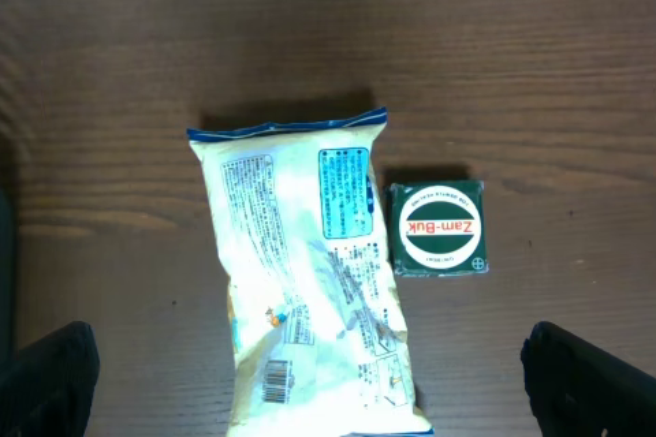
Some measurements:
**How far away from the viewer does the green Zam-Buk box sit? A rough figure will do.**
12 inches.

